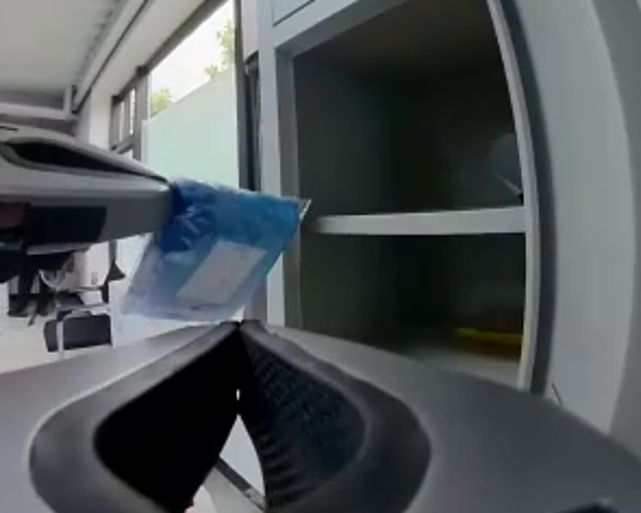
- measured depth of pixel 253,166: 1.43m.
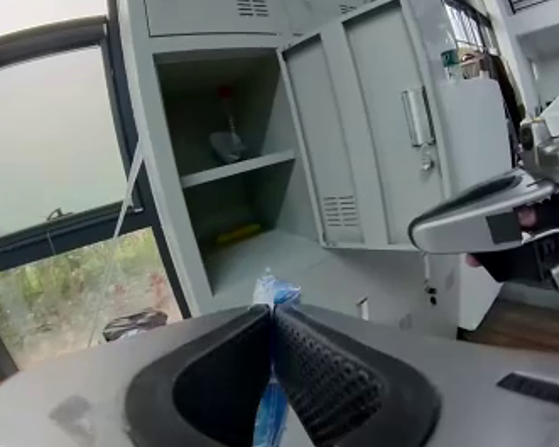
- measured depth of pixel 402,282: 0.71m.
